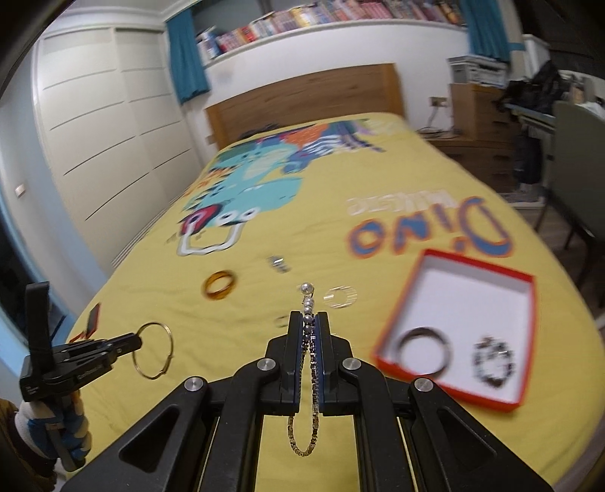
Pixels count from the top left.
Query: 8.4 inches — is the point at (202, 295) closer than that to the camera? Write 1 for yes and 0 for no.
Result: 0
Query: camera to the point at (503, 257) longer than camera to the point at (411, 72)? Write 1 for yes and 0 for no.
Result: 0
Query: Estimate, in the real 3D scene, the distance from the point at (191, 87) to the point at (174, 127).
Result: 14.8 inches
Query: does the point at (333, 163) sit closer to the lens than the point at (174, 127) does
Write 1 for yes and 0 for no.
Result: 1
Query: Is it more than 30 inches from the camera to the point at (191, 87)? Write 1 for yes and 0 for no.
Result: 1
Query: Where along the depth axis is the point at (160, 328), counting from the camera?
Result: 16.0 inches
